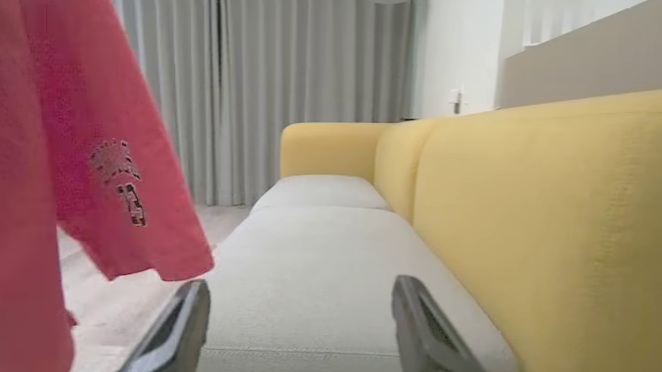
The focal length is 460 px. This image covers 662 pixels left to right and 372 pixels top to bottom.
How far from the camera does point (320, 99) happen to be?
12.478 ft

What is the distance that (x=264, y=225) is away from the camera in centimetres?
123.7

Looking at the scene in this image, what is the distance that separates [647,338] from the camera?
0.536 meters

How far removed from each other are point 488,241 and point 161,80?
3462 millimetres

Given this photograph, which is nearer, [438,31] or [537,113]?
[537,113]

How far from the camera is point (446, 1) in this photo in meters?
2.738

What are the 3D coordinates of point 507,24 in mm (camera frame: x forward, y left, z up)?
(1819, -642, 582)

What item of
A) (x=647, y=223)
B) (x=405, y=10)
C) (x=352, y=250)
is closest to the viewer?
(x=647, y=223)

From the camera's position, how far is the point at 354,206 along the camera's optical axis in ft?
5.767

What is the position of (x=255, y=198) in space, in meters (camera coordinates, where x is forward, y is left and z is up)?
(3.826, 0.641, -0.106)

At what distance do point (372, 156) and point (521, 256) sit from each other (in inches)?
85.74

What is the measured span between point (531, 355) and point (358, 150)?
2300 mm

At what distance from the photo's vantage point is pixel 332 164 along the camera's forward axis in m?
2.921

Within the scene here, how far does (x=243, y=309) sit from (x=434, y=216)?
78.7 cm

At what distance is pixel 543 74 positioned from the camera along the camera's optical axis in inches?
58.47

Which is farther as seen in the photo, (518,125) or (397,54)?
(397,54)

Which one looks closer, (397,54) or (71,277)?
(71,277)

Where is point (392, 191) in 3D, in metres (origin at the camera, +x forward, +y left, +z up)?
(1.995, -0.258, -0.026)

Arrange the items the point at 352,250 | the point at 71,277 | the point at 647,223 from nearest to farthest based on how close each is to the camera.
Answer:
the point at 647,223 < the point at 352,250 < the point at 71,277

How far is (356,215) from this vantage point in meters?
1.474

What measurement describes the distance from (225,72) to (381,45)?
1248 mm

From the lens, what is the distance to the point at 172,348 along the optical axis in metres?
0.081

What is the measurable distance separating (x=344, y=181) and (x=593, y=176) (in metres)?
1.925
